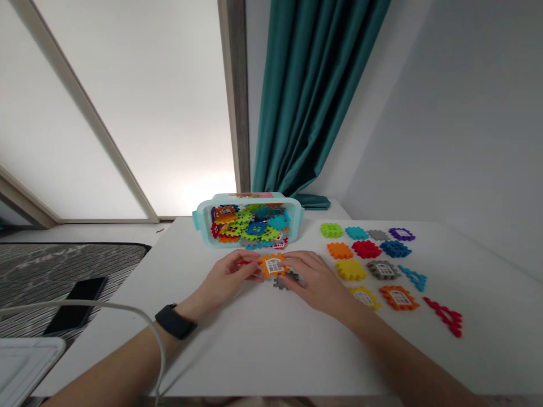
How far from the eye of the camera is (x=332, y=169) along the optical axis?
1144 millimetres

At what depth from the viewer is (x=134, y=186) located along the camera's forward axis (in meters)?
1.240

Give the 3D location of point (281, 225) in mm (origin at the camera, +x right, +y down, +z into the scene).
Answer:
(27, 81, 485)

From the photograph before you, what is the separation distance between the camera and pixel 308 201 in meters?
1.145

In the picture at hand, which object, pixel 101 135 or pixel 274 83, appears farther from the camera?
pixel 101 135

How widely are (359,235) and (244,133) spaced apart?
0.828 m

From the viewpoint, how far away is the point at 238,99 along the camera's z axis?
80.9 cm

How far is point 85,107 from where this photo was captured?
2.680 ft

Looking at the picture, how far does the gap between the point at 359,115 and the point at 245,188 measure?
2.726ft

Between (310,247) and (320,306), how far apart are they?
209 millimetres

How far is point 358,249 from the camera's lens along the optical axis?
1.497 ft

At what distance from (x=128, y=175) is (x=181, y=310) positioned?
4.277 feet

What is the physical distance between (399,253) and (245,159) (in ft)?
2.973

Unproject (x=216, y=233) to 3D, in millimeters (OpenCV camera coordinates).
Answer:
(-150, 107, 472)

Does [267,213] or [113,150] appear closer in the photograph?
[267,213]

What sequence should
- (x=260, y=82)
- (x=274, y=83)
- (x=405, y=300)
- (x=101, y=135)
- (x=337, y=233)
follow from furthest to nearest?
(x=101, y=135)
(x=260, y=82)
(x=274, y=83)
(x=337, y=233)
(x=405, y=300)

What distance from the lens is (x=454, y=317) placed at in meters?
0.338

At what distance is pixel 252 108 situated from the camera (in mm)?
857

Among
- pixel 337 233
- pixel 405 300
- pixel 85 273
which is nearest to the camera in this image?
pixel 405 300

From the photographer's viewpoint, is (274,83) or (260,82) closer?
(274,83)

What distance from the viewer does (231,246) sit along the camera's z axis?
0.455m

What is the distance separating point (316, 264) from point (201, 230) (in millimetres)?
285

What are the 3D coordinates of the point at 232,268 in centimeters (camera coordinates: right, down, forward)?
(-7.2, 16.0, 32.3)
